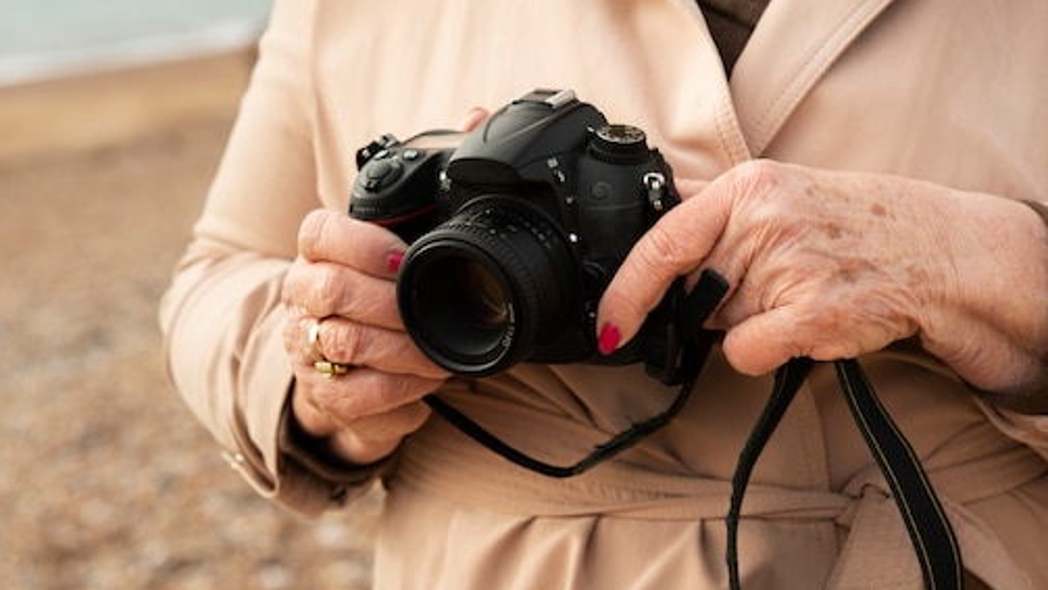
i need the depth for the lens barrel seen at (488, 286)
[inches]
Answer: approximately 36.0 inches
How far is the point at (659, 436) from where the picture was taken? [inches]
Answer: approximately 38.0 inches
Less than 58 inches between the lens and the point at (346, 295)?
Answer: yes
